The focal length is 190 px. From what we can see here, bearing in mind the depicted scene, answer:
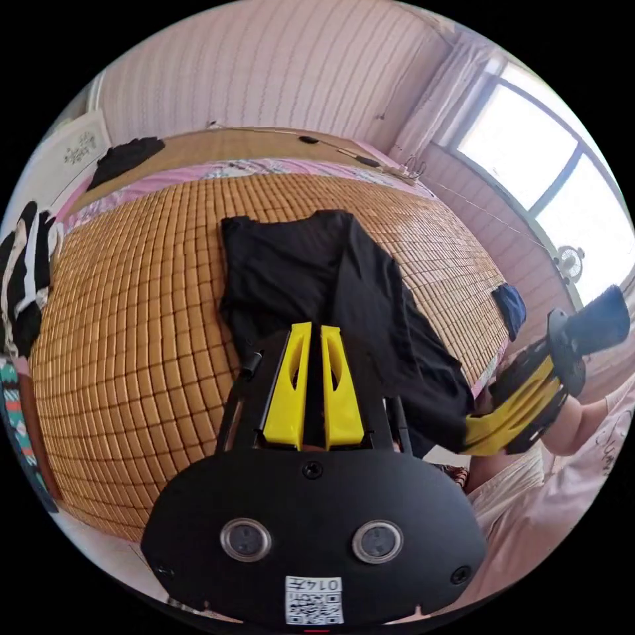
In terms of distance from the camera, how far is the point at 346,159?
2.465ft

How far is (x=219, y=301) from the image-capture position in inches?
10.18

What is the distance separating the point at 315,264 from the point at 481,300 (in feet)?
2.015

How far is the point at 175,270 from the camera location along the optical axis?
0.256 meters

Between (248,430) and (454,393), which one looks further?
(454,393)

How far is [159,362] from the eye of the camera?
0.194 metres

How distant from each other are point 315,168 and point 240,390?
2.703ft

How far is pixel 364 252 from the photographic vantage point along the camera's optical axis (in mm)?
389

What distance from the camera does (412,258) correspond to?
18.14 inches

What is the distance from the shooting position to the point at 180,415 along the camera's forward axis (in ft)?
0.585

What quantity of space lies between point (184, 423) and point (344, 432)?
22.7 centimetres

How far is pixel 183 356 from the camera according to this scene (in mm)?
211

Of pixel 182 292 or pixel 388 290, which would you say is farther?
pixel 388 290

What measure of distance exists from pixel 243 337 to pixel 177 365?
10.1 centimetres

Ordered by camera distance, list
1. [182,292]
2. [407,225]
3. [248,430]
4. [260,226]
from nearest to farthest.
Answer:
[248,430] → [182,292] → [260,226] → [407,225]

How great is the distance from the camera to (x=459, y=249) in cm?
64.0

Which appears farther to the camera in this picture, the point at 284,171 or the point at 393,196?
the point at 393,196

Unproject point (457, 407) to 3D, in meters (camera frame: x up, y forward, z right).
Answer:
(-0.166, 0.295, 0.278)

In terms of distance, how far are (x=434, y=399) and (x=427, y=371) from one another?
5.4 cm

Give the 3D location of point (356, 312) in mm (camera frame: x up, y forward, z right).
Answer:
(20, 297, 59)

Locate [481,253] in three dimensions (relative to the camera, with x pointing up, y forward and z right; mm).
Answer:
(397, 758, 902)

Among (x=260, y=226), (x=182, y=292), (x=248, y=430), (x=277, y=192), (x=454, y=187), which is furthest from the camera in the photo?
(x=454, y=187)

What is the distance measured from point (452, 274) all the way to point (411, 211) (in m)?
0.332
